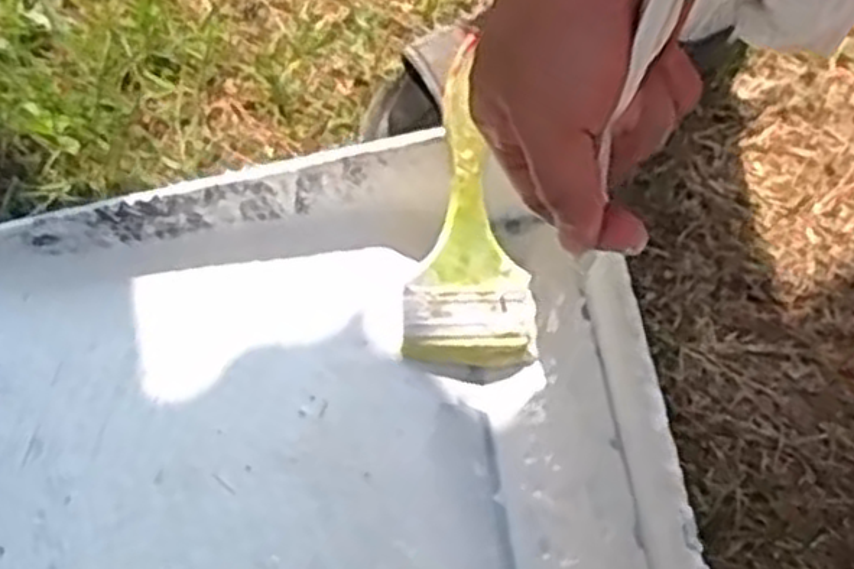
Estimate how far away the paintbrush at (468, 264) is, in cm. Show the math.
Edge pixels: (470, 35), (470, 374)
Physical span across the view ≈ 17.7 cm
Apparent span = 374 - 35 = 339 px
Focal length ≈ 1000 px
Distance = focal length * physical span / apparent span = 1000 * 17.7 / 339 = 52.2 cm
